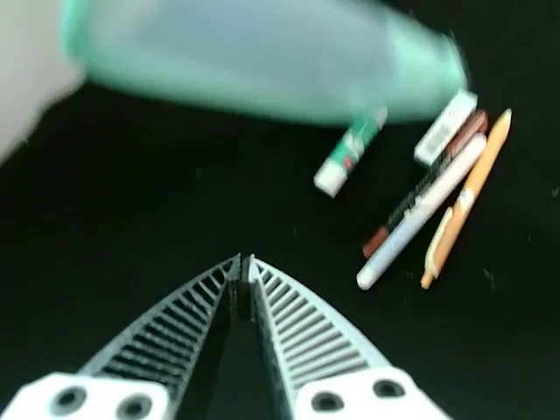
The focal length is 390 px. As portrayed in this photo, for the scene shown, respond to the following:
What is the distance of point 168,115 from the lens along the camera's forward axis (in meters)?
0.396

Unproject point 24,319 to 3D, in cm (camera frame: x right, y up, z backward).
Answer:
(-25.2, -10.7, -39.0)

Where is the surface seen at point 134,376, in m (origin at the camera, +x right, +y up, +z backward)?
(-0.031, -0.036, -0.085)

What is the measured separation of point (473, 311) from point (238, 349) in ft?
0.584

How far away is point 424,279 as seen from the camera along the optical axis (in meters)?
0.290

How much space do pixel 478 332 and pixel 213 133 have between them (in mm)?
272

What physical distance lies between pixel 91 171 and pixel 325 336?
0.380m

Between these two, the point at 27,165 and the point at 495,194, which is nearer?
the point at 495,194

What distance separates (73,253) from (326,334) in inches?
14.19

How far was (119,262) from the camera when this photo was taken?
36.9 centimetres

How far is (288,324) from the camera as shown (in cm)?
10.4

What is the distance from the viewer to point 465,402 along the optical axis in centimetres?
26.3

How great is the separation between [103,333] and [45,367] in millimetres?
69

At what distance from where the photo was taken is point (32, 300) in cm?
39.2

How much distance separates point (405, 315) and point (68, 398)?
0.253m

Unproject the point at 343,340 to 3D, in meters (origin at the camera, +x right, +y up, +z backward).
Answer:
(0.015, -0.031, -0.096)

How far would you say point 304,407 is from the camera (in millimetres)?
74

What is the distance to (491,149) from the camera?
29.2 cm

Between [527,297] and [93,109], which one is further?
[93,109]

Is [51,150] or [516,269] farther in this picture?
[51,150]

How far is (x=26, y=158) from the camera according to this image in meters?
0.444
